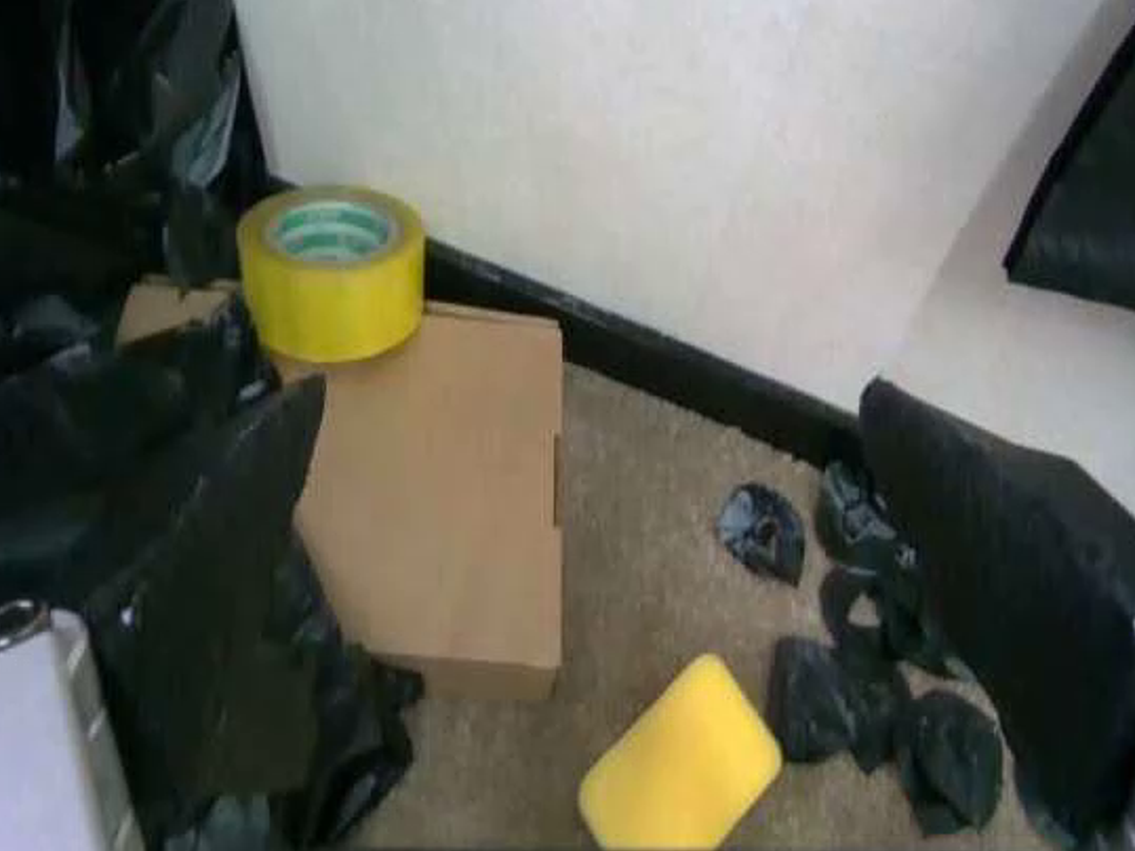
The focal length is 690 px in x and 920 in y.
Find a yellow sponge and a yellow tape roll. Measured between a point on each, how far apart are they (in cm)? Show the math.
Yellow sponge: pixel (681, 782), depth ~ 40.2 cm
Yellow tape roll: pixel (331, 270), depth ~ 41.0 cm
Gap in the image plane ~ 30.8 cm
Depth gap = 41.0 - 40.2 = 0.8 cm
Total distance = sqrt(gap in the image plane**2 + depth gap**2) = sqrt(30.8**2 + 0.8**2) = 30.8 cm
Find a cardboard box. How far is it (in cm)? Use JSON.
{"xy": [445, 470], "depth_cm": 43.1}
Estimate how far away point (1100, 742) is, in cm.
7.6
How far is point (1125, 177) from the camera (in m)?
0.29
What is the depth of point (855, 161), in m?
0.37
